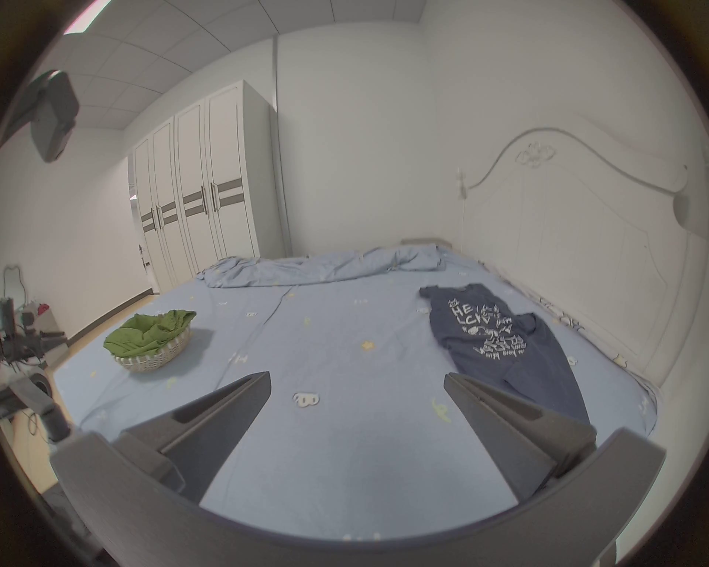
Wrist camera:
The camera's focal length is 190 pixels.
### is the spot at (x=246, y=123) more distant from the lens than the spot at (x=367, y=352)
(1) Yes (2) No
(1) Yes

### Which object lies further away from the lens, the spot at (x=242, y=160) or the spot at (x=226, y=320)?
(1) the spot at (x=226, y=320) (2) the spot at (x=242, y=160)
(2) the spot at (x=242, y=160)

### Would the spot at (x=467, y=222) be more than 45cm from the camera in this shot?
(1) No (2) Yes
(2) Yes

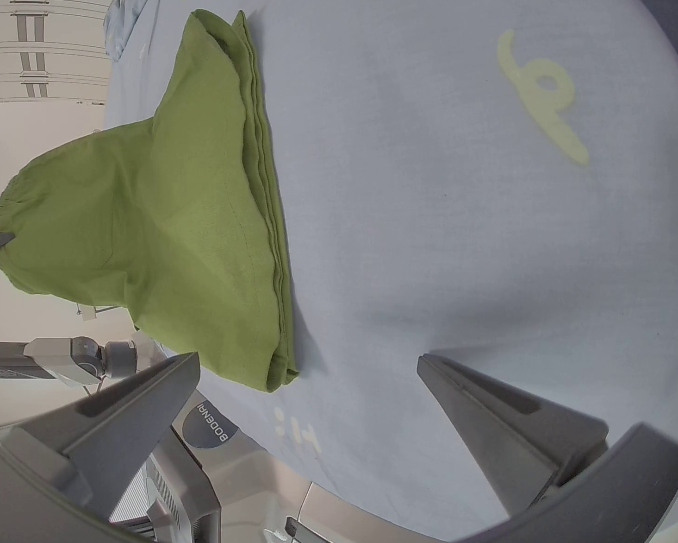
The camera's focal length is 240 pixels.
### is the spot at (x=192, y=282) more distant from the lens than the spot at (x=230, y=95)
(1) No (2) Yes
(2) Yes

### Which object lies further away from the lens, the spot at (x=298, y=140) or the spot at (x=183, y=276)?
(1) the spot at (x=298, y=140) (2) the spot at (x=183, y=276)
(2) the spot at (x=183, y=276)

### Would the spot at (x=226, y=149) be more than 20cm from the camera in this shot?
(1) No (2) Yes
(1) No

